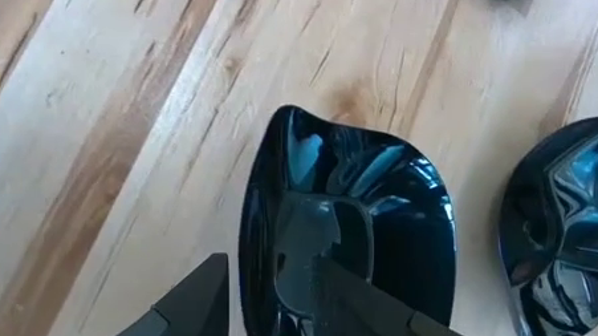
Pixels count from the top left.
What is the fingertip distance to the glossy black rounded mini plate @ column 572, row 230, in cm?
15.7 cm
